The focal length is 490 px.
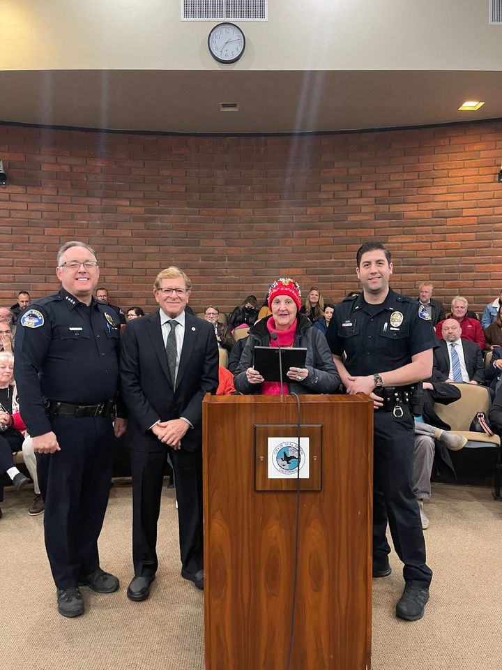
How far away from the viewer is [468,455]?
3508mm

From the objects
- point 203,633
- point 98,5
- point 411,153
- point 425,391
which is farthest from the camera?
point 411,153

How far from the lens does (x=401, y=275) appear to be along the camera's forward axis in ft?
23.1

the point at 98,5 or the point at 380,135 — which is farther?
the point at 380,135

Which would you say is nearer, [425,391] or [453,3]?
[425,391]

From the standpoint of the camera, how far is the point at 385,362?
2.23 meters

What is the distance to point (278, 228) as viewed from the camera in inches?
282

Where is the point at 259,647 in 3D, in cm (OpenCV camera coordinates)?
(3, 99, 155)

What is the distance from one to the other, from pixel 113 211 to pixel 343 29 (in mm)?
3783

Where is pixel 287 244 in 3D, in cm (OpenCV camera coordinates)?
(54, -133, 719)

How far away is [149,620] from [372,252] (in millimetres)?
1914

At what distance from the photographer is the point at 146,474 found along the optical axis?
2.33 m

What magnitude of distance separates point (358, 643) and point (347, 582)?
0.65 feet

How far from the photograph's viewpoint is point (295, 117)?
6.51 m

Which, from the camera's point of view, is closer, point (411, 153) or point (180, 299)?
point (180, 299)

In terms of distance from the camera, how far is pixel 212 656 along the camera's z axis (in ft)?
5.11

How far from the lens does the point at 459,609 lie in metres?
2.22

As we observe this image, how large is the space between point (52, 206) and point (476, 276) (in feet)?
20.0

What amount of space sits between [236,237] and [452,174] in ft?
10.3

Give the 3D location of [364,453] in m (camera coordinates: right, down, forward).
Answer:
(0.36, 0.37, 1.54)

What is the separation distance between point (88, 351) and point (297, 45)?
447 cm

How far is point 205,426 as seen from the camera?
152 cm

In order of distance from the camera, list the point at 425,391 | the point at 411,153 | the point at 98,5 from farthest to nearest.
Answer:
the point at 411,153 > the point at 98,5 > the point at 425,391
